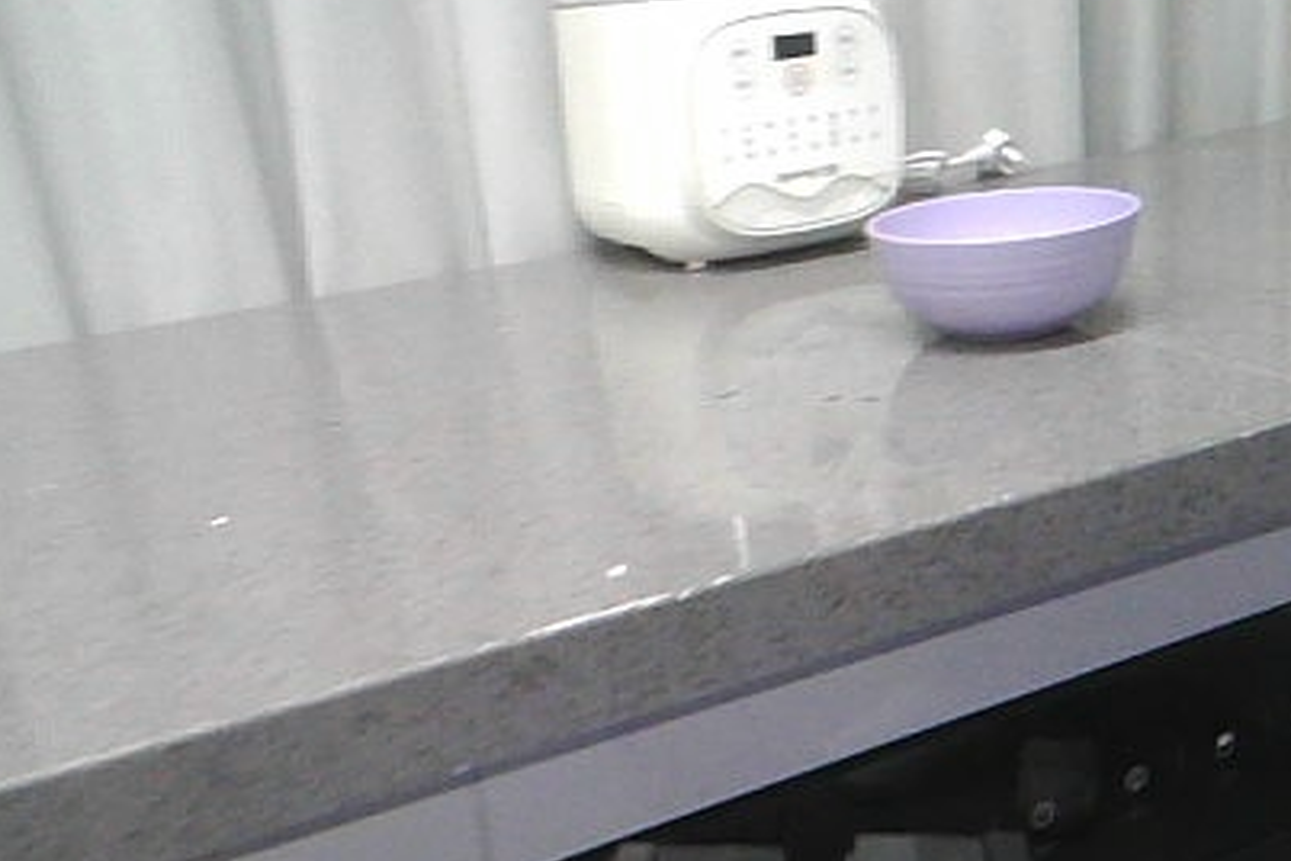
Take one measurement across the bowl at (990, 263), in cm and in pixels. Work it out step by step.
True size: about 11.5 cm
Opposite edges: (881, 263), (1122, 263)
Size in pixels = 1122 - 881 = 241 px
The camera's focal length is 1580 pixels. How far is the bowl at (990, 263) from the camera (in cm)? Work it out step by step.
Depth = focal length * true size / size in pixels = 1580 * 11.5 / 241 = 75.4 cm
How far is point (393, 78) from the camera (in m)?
1.07
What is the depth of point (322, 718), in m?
0.49
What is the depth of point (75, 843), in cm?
46.7
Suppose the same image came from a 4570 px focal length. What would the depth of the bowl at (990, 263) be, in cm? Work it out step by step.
Depth = focal length * true size / size in pixels = 4570 * 11.5 / 241 = 218.1 cm
